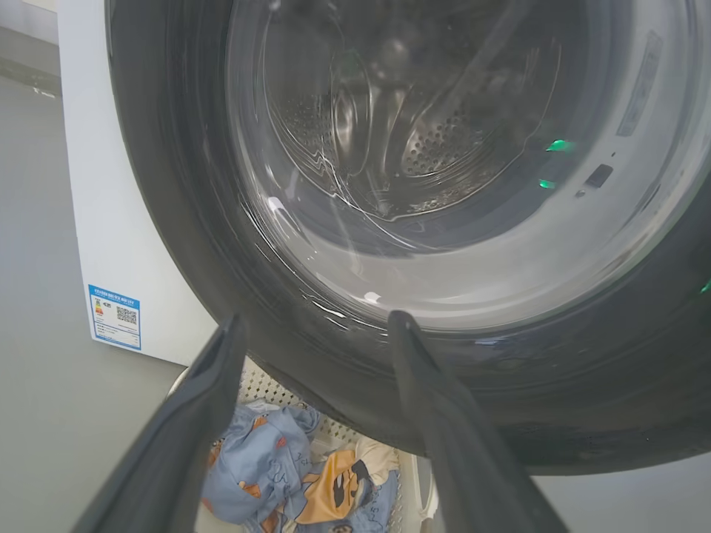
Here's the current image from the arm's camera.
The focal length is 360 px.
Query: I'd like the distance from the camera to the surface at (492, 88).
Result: approx. 32.8 centimetres
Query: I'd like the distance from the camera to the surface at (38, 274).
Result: approx. 55.5 centimetres
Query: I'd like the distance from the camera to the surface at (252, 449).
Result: approx. 39.9 centimetres
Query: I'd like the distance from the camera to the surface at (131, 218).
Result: approx. 36.3 centimetres
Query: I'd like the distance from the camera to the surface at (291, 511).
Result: approx. 42.0 centimetres
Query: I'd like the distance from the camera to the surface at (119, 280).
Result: approx. 41.7 centimetres
